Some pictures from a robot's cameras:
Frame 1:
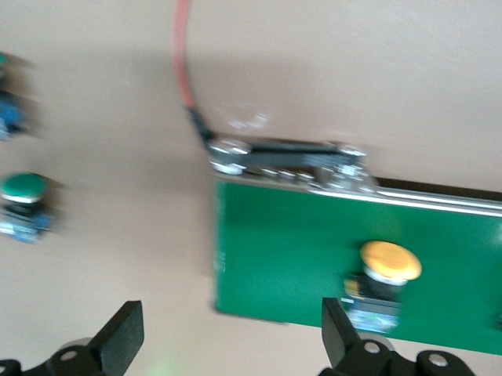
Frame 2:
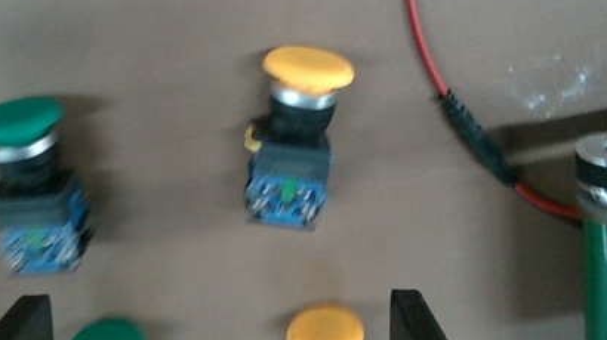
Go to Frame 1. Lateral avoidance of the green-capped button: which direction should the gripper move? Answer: right
